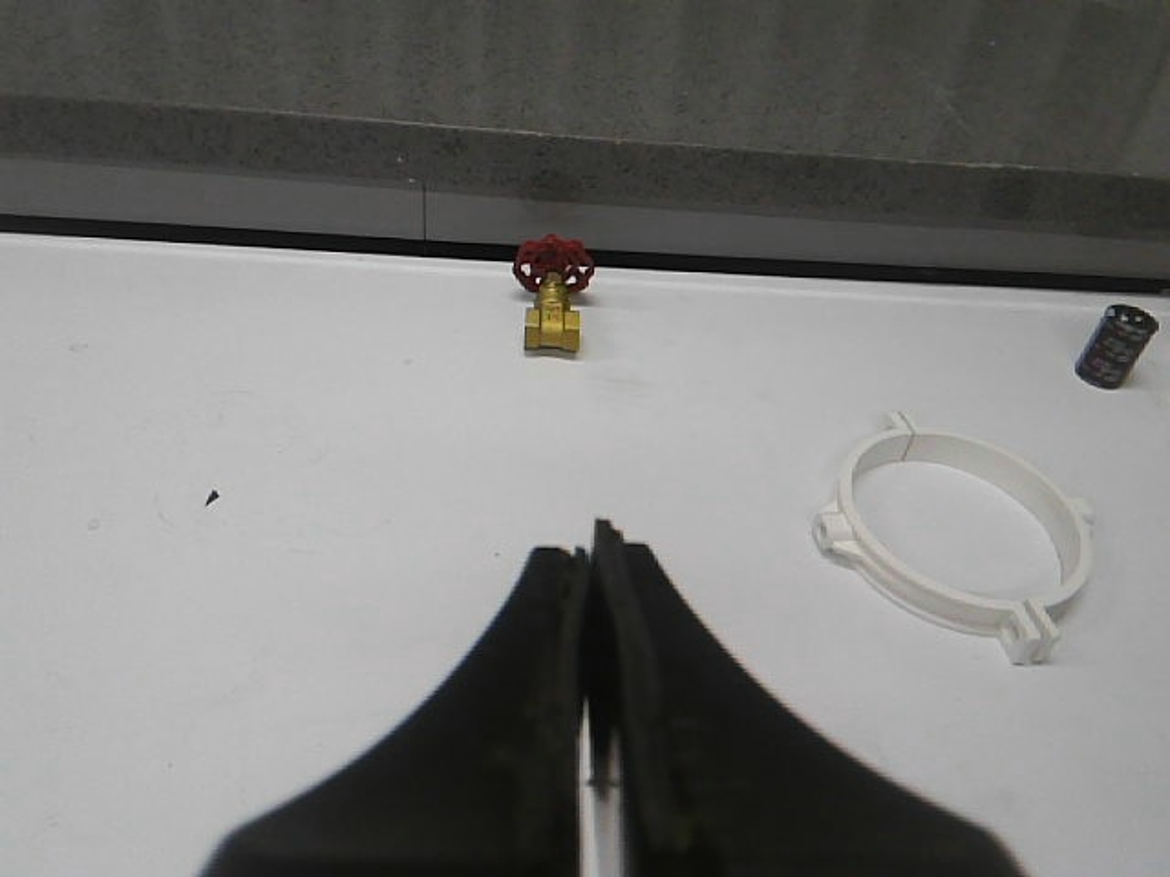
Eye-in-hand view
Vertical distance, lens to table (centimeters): 33.5
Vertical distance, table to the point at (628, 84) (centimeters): 11.4
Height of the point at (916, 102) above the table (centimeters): 12.0
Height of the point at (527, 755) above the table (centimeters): 26.8
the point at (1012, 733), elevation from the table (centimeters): 0.0
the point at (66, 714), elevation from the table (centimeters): 0.0
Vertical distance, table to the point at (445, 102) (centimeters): 10.0
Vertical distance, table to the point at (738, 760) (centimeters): 27.0
